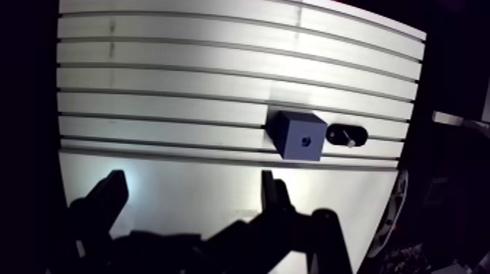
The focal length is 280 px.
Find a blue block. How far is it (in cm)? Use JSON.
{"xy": [294, 128], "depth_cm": 48.6}
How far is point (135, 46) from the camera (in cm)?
46.3
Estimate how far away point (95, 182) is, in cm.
52.9
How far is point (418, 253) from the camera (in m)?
2.016
